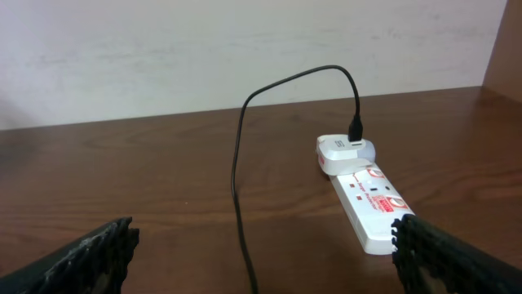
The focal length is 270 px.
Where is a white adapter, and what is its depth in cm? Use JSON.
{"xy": [373, 204], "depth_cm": 28.7}
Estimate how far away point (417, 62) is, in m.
0.594
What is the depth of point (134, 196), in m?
0.383
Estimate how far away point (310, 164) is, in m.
0.404
